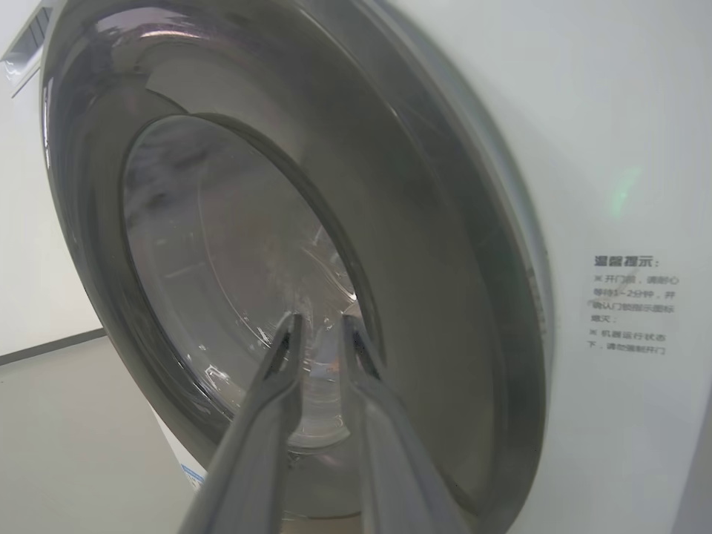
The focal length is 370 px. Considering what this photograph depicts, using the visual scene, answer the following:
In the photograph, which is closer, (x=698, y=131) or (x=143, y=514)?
(x=698, y=131)

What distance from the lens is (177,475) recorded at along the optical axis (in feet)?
2.333

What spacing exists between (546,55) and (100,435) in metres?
1.185

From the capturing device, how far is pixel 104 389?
1066 mm

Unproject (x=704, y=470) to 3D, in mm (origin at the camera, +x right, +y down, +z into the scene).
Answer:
(159, 92, 170)

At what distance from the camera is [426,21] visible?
0.161 meters

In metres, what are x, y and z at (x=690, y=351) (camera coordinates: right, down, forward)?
(0.135, 0.035, 0.157)

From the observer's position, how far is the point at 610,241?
0.157m

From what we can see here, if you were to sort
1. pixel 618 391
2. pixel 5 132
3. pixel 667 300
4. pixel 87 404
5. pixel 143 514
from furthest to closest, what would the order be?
pixel 5 132 > pixel 87 404 > pixel 143 514 > pixel 618 391 > pixel 667 300

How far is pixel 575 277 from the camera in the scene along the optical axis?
6.65 inches

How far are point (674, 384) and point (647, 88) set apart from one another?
0.120m

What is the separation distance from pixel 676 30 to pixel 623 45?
14 millimetres

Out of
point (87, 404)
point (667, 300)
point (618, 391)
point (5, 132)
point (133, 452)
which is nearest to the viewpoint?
point (667, 300)

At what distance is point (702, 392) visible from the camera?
160mm

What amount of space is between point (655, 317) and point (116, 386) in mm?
1355

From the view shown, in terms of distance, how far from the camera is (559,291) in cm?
17.5

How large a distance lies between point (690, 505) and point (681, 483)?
15 millimetres

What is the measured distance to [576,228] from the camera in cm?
16.2

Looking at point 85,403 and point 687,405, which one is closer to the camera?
point 687,405

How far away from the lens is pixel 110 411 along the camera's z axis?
3.178 feet

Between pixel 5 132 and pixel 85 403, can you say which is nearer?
pixel 85 403

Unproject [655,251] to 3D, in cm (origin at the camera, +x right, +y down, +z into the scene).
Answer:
(11.4, -0.5, 15.1)

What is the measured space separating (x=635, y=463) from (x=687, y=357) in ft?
0.213
